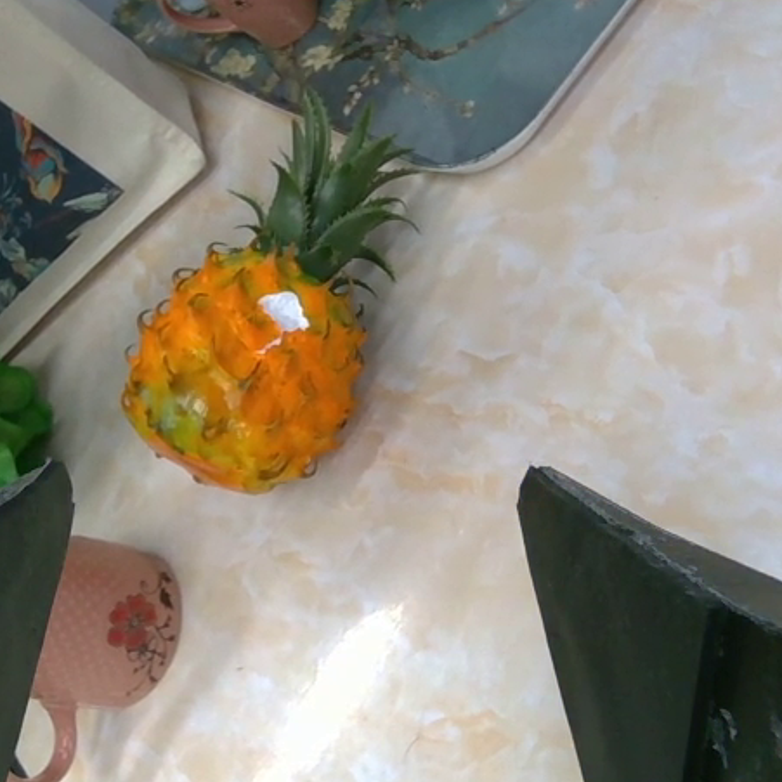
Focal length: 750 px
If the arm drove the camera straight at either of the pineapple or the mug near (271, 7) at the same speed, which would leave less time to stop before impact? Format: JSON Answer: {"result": "the pineapple"}
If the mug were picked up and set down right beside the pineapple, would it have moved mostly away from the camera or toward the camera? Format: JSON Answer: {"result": "toward the camera"}
